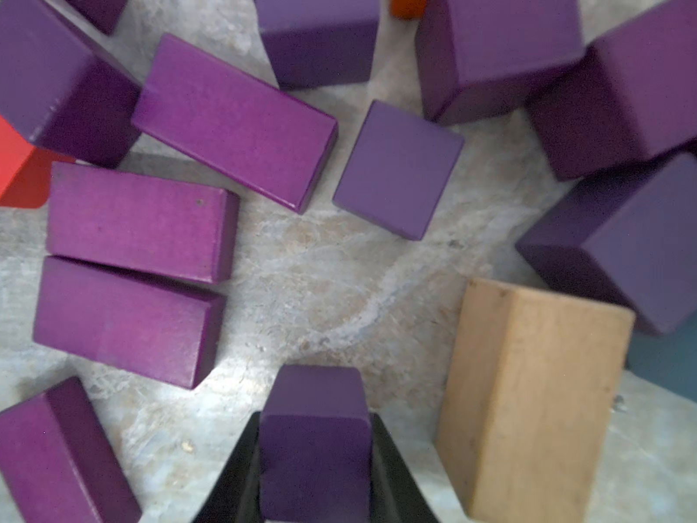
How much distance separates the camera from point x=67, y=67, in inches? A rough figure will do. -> 3 in
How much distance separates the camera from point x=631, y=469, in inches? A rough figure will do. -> 5 in
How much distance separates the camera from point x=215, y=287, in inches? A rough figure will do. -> 4 in
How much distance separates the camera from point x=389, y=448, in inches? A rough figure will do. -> 3 in
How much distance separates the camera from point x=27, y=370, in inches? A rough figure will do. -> 4 in
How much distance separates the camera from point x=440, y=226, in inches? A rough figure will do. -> 4 in
